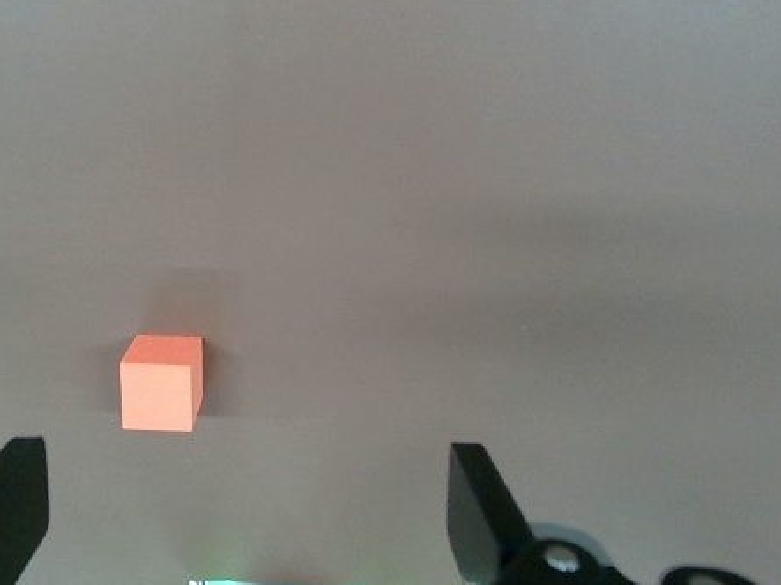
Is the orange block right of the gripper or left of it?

left

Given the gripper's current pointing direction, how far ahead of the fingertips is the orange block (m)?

0.400

